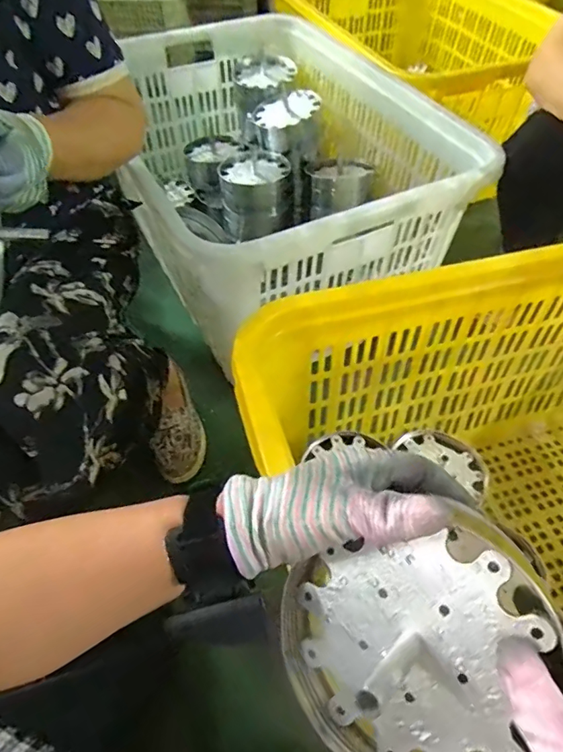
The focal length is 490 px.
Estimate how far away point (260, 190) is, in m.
1.090
